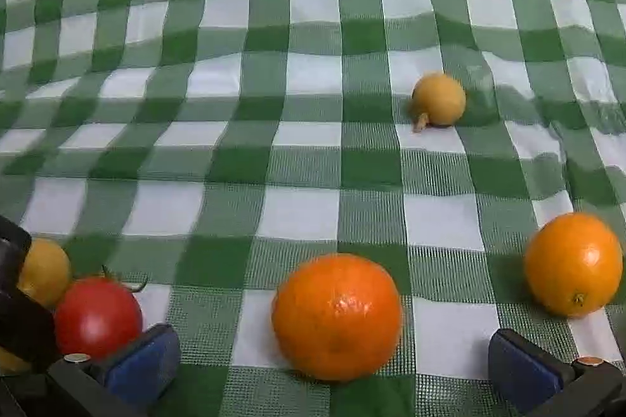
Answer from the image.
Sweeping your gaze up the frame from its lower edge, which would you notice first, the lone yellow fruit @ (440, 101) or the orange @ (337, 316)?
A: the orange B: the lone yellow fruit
A: the orange
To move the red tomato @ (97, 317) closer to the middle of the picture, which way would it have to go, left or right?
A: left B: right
B: right
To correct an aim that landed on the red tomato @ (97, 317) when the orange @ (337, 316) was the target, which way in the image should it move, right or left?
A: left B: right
B: right
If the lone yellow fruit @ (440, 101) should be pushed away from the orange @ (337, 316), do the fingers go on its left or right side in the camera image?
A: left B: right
A: left
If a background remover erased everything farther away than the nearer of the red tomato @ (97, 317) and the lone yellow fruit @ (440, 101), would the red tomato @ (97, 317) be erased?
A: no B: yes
A: no
